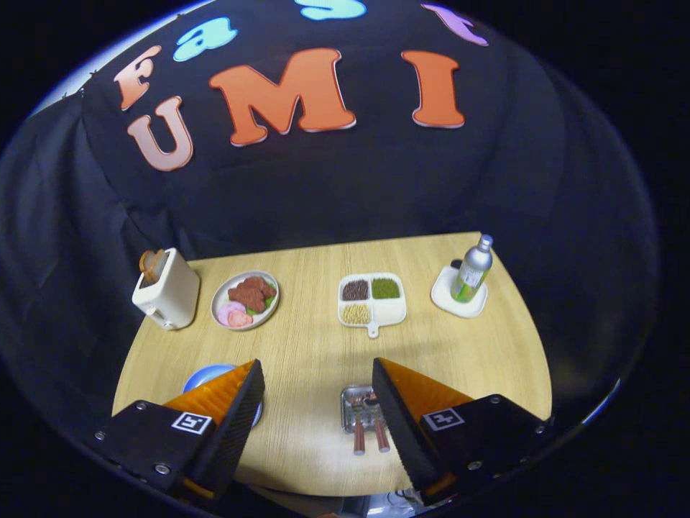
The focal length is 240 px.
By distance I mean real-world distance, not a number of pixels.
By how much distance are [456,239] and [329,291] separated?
17.48 inches

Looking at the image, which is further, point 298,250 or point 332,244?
point 332,244

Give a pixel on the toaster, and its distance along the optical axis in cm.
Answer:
(166, 289), 45.4 cm

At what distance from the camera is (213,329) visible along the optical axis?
1.695ft

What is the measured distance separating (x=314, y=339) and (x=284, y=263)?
12.24 inches

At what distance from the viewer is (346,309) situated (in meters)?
0.526

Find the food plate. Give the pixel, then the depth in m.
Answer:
[244,299], 0.563 m

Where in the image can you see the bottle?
(472, 270)

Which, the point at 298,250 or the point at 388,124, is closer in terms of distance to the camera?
the point at 388,124

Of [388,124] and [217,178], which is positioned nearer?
[388,124]

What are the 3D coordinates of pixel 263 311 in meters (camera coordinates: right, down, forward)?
(-0.200, 0.148, 0.545)

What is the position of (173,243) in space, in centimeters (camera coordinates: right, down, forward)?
(-79.9, -9.4, 89.5)

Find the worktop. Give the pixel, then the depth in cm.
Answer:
(311, 345), 47.1 cm

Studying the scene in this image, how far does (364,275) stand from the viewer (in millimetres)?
612

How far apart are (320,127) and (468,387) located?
2.431 feet

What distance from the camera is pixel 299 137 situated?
53.2cm

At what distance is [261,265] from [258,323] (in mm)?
259

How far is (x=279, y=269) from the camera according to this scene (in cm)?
68.2

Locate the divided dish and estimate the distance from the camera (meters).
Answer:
(373, 299), 0.539 meters

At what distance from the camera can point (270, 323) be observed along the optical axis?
52.7 cm

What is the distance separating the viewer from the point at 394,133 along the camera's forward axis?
1.688 ft

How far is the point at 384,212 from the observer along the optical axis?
0.720 meters

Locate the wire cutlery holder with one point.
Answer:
(360, 409)
